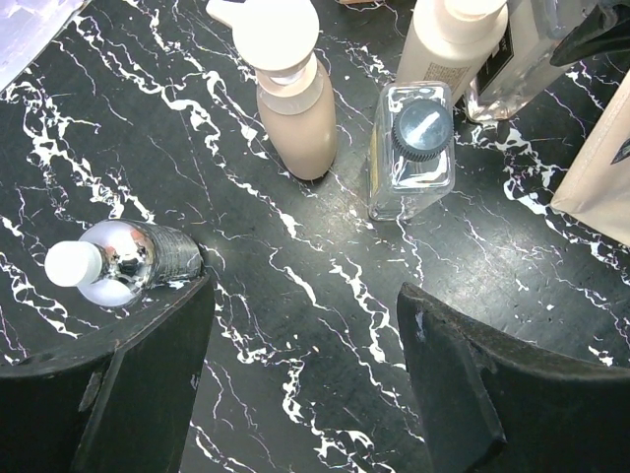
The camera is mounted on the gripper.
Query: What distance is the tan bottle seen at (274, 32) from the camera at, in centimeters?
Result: 21.0cm.
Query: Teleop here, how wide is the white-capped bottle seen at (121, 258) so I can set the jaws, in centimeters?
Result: 6.6cm.
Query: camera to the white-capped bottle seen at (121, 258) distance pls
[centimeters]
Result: 28.8cm.
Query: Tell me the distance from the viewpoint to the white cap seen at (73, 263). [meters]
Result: 0.255m.
